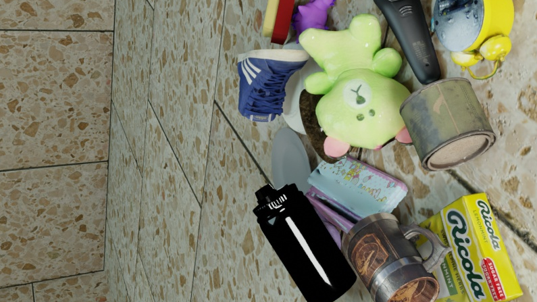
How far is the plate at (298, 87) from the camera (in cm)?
111.0
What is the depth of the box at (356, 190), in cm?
93.3
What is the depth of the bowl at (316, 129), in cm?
93.2
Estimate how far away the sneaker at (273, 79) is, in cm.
105.2
